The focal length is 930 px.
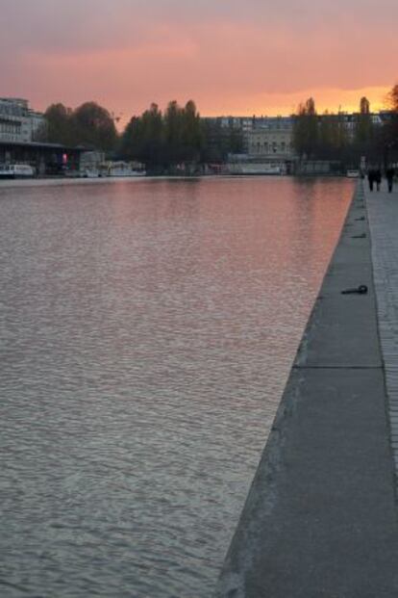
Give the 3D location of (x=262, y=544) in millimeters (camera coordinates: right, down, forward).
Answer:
(244, 937, 3541)

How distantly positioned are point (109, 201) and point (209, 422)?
38.5m

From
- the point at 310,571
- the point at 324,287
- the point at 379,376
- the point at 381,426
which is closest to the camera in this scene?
the point at 310,571

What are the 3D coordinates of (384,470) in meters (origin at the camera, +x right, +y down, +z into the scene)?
(0.88, 0.81, 4.40)

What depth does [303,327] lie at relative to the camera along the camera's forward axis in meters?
8.99

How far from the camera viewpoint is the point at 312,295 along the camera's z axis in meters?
11.4

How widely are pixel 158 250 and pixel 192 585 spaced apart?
14126 millimetres

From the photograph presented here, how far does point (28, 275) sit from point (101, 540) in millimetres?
9973

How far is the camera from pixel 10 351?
26.0 feet

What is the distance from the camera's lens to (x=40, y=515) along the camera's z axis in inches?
163

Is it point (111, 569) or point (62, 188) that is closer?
point (111, 569)

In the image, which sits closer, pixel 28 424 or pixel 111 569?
pixel 111 569

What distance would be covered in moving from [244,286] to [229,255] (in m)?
4.39

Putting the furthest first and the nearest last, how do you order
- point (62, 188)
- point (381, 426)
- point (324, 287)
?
point (62, 188)
point (324, 287)
point (381, 426)

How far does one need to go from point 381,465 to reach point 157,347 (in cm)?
384

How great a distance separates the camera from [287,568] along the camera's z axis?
3.31m

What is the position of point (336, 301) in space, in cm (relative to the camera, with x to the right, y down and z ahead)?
(152, 3, 1018)

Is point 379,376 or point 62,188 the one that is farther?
point 62,188

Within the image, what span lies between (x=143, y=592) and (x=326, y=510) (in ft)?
3.05

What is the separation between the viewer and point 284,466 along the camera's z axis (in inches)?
178

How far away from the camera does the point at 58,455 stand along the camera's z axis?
506cm

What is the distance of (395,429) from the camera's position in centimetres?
509

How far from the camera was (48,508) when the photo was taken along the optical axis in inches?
167
